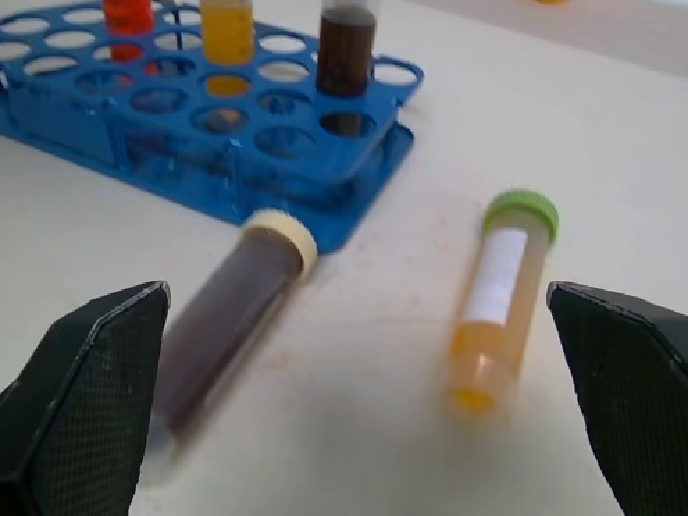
The camera sees the spot at (325, 486) at a depth of 18 cm.
The distance between the camera and the spot at (252, 347) comes out to 22 cm.
The image puts the spot at (267, 205) at a depth of 27 cm.
In this image, the depth of the spot at (189, 296) is roughly 24 cm.
Of the spot at (362, 426) and the spot at (75, 476), the camera is closer to the spot at (75, 476).
The depth of the spot at (348, 95) is 28 cm.
The straight-line distance between the spot at (252, 347) and the spot at (75, 476) is 16 cm.
